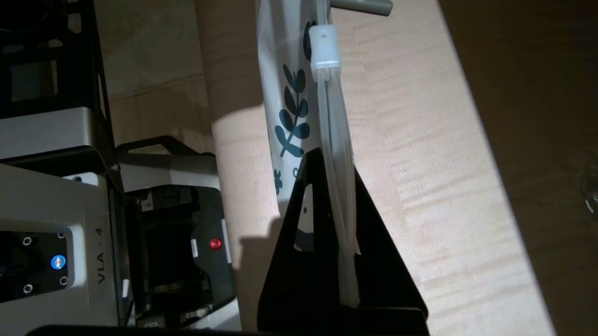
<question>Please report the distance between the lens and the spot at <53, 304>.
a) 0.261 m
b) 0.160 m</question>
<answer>a) 0.261 m</answer>
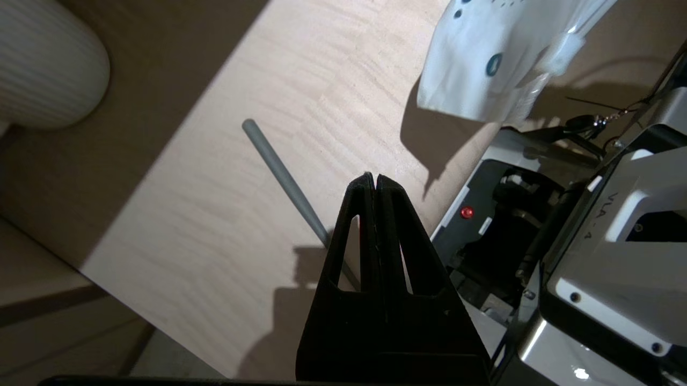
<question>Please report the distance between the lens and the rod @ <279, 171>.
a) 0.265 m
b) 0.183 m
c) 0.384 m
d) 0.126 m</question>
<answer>a) 0.265 m</answer>
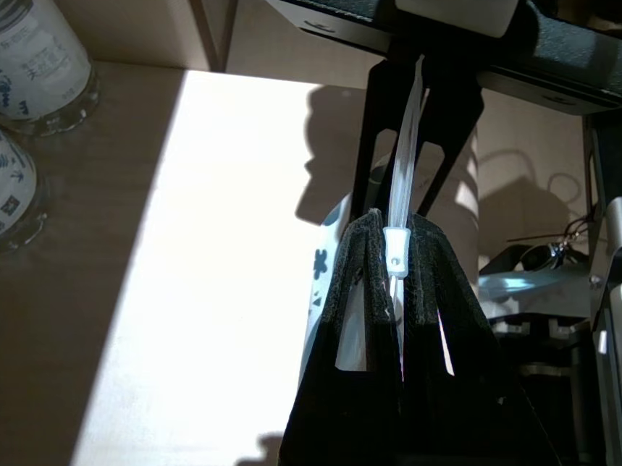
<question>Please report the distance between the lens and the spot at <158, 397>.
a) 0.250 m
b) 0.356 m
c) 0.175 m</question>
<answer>a) 0.250 m</answer>
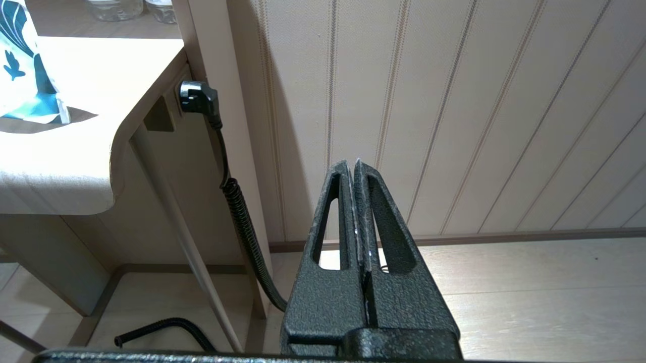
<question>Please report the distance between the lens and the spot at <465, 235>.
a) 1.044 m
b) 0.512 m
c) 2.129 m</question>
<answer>a) 1.044 m</answer>
